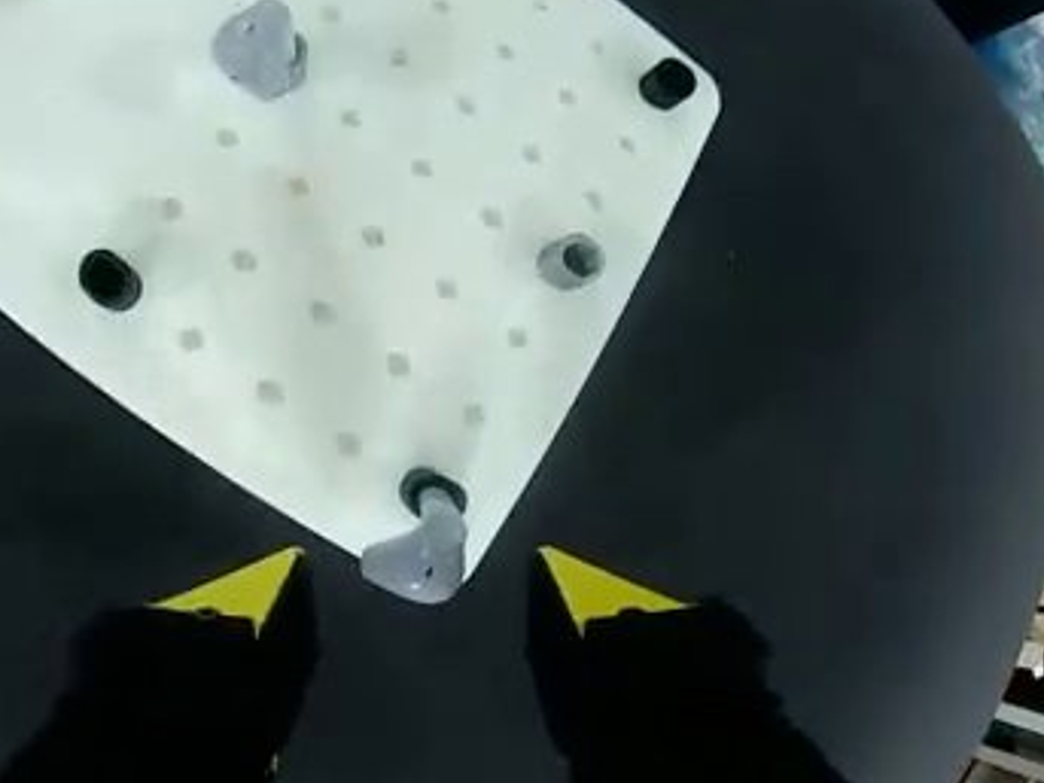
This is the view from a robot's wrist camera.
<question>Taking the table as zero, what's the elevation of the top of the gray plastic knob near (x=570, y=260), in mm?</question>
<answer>16 mm</answer>
